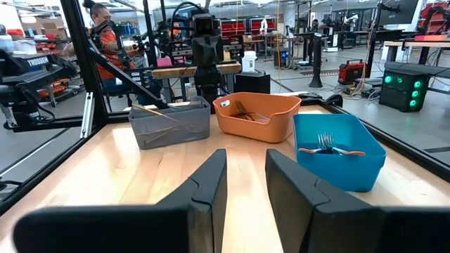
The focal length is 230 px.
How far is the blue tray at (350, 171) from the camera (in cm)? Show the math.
True span ≈ 12.8 cm
Edge pixels: (297, 153), (385, 153)
Span in pixels = 385 − 297 = 88 px
Distance = focal length × true span / span in pixels = 230 × 12.8 / 88 = 33.5 cm
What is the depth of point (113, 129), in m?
0.696
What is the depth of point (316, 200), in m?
0.062
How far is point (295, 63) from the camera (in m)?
4.691
